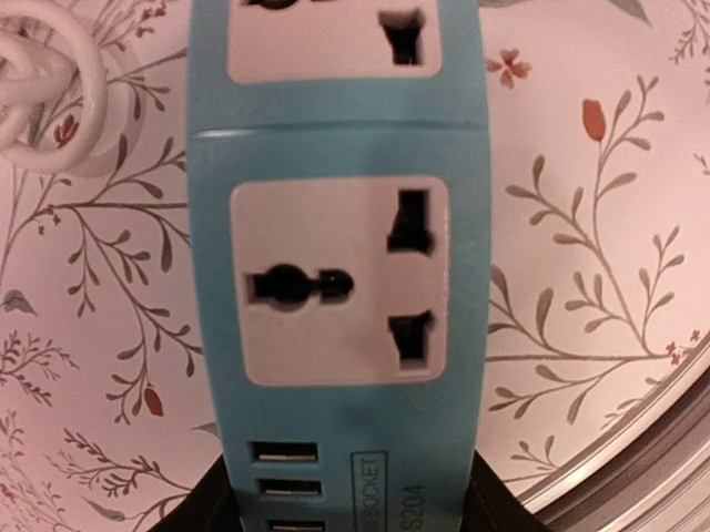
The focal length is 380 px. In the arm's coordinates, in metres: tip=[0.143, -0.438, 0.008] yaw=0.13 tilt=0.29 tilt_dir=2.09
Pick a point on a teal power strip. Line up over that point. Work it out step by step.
Teal power strip: at (338, 166)
Where the gripper would land: (355, 440)
Error right in the image ≈ 0.001 m
Error up in the image ≈ 0.071 m
Image right, in the arm's axes = (cos(yaw), sin(yaw)) = (cos(0.13), sin(0.13)) = (0.992, 0.130)
Image up, in the arm's axes = (-sin(yaw), cos(yaw)) = (-0.130, 0.992)
Move = error right * image right + error up * image up = 0.001 * (0.992, 0.130) + 0.071 * (-0.130, 0.992) = (-0.008, 0.071) m
Goal = tip + move = (0.143, -0.438) + (-0.008, 0.071) = (0.135, -0.367) m
Distance to move = sqrt((-0.008)^2 + 0.071^2) = 0.071 m
Lined up before moving (within 0.02 m)? 0.071 >= 0.02, so no
